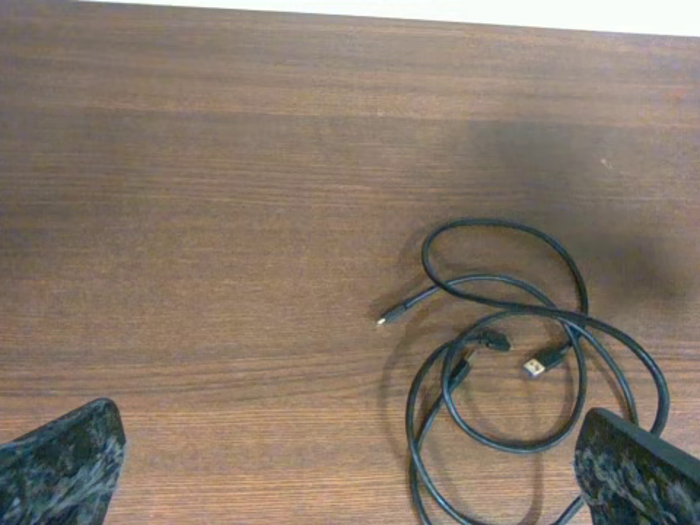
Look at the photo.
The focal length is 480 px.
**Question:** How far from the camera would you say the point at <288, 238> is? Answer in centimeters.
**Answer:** 41.6 cm.

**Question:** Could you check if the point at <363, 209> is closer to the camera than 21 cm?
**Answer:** Nope.

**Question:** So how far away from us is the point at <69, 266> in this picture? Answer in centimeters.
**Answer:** 38.9 cm.

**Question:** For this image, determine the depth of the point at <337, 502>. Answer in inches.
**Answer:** 13.1 in.

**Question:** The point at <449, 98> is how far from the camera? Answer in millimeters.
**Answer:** 500 mm.

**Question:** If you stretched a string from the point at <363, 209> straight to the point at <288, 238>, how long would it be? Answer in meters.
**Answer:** 0.075 m.

